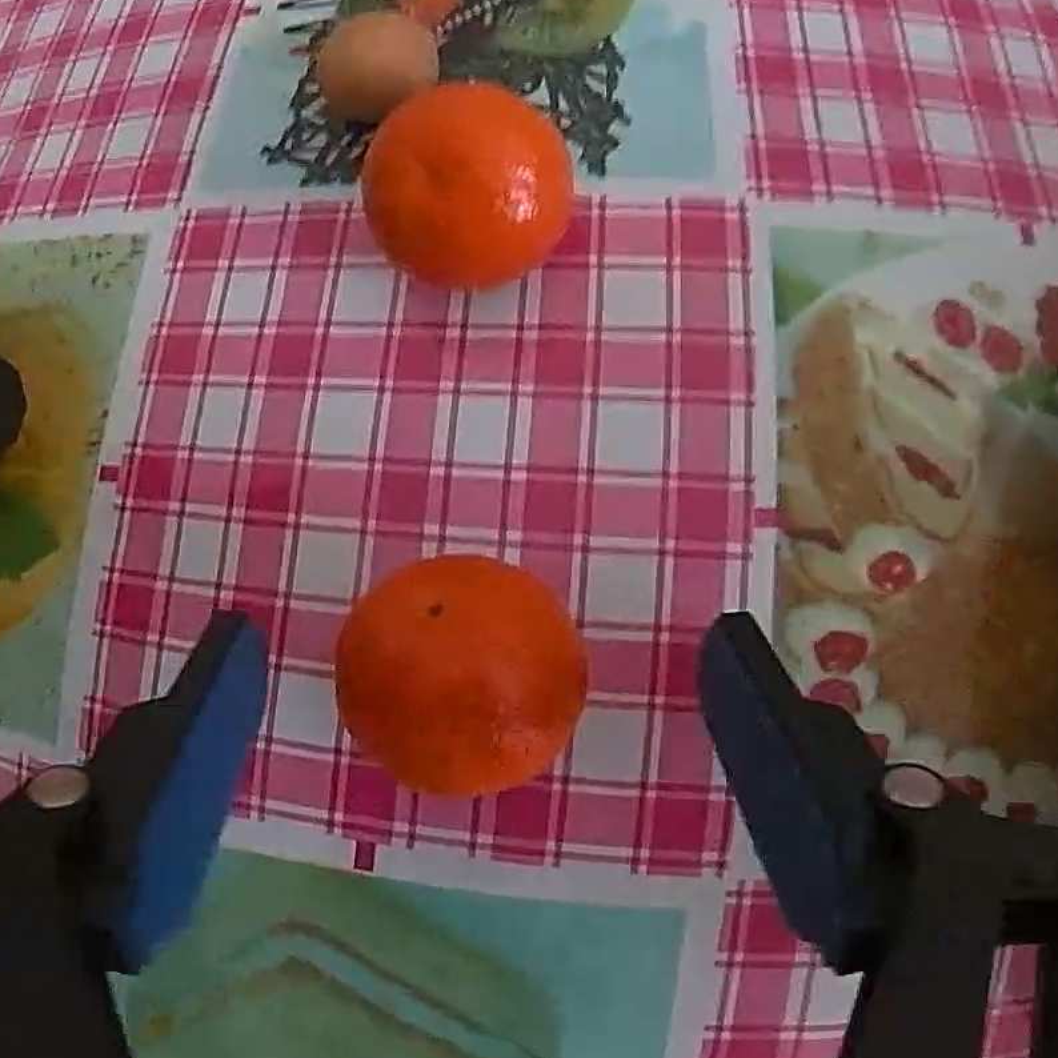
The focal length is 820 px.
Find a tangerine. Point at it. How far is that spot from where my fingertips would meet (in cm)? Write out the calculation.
Where the fingertips would meet: at (482, 641), depth: about 12.9 cm
Tangerine: at (461, 676), depth: about 10.6 cm
Ahead = object depth - fingertip depth = 10.6 - 12.9 = -2.3 cm
Right of the fingertips: about -0.3 cm
Down from the fingertips: about -0.2 cm
Straight-line distance = sqrt(ahead^2 + right^2 + down^2) = sqrt((-2.3)^2 + (-0.3)^2 + (-0.2)^2) = 2.3 cm
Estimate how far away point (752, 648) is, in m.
0.097
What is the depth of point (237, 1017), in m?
0.118
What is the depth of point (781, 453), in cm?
13.5
